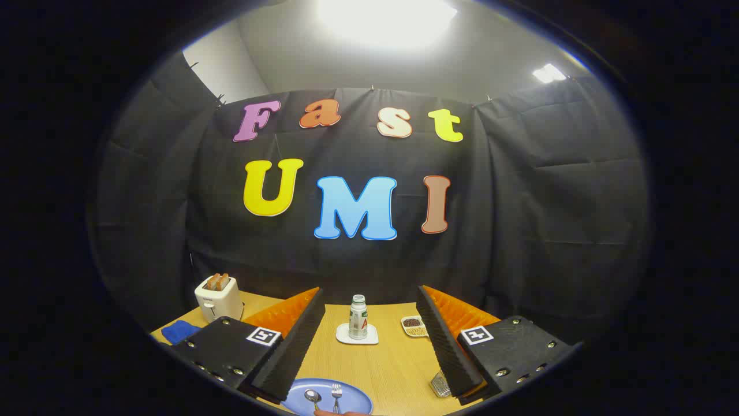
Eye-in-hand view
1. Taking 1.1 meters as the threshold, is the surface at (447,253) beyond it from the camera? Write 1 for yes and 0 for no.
0
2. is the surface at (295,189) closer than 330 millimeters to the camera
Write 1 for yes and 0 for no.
0
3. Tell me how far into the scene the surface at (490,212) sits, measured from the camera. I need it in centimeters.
Depth: 63 centimeters.
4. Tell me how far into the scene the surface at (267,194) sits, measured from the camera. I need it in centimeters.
Estimated at 60 centimeters.
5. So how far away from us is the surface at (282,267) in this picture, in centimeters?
Around 60 centimeters.
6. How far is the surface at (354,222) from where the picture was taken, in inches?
Around 25 inches.
